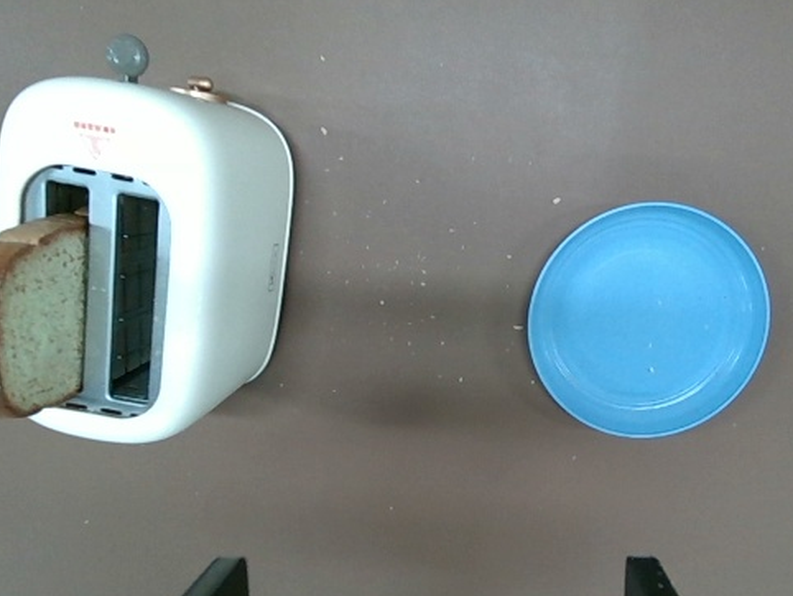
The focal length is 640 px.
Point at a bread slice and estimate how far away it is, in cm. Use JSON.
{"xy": [22, 280], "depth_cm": 32.8}
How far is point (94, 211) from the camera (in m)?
0.37
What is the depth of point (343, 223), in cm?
52.8
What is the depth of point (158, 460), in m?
0.58
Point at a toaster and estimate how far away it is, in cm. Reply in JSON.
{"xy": [180, 173], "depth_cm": 36.4}
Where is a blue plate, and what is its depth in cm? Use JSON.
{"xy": [650, 302], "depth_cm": 53.6}
